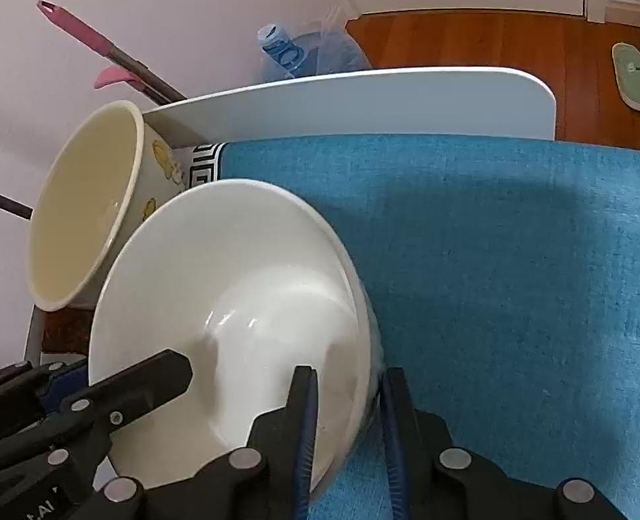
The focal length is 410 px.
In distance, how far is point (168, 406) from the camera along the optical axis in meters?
0.148

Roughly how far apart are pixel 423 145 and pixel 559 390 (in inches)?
4.33

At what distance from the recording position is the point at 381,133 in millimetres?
174

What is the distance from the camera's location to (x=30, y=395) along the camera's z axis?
0.419 ft

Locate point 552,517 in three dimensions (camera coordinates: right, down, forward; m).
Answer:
(0.043, 0.048, 0.056)

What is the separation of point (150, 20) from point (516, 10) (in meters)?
1.059

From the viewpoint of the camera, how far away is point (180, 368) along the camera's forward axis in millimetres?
148

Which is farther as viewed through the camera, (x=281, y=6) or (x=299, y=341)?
(x=281, y=6)

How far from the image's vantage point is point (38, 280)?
19.8 centimetres

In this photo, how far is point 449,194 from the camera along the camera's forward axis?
152 millimetres

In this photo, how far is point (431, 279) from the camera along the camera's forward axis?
14.8cm

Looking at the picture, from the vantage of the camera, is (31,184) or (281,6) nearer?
(31,184)

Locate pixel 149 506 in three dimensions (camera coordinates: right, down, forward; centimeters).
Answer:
(-3.4, 4.7, 6.3)

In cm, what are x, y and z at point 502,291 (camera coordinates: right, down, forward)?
(6.5, 1.1, 13.5)

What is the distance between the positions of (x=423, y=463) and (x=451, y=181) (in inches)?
4.41

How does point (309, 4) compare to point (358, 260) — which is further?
point (309, 4)

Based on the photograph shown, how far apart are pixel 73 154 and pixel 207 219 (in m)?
0.148

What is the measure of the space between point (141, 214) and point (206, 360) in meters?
0.074

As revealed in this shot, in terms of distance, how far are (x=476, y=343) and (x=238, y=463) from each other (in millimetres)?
96

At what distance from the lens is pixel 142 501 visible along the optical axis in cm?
6.2

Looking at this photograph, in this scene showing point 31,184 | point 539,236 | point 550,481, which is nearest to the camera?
point 550,481

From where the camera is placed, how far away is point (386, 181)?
0.547 feet

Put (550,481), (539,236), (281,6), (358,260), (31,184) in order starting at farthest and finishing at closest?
1. (281,6)
2. (31,184)
3. (358,260)
4. (539,236)
5. (550,481)
